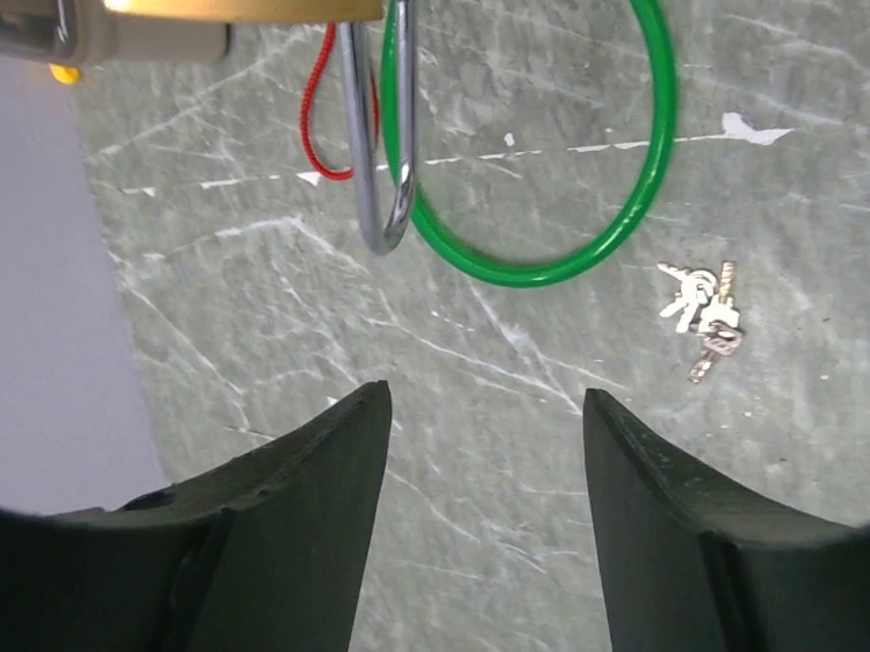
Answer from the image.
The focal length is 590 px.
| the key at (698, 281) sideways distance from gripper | Right 4.2 inches. |
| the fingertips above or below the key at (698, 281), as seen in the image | Below. |
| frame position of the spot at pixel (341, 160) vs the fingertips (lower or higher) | Higher. |
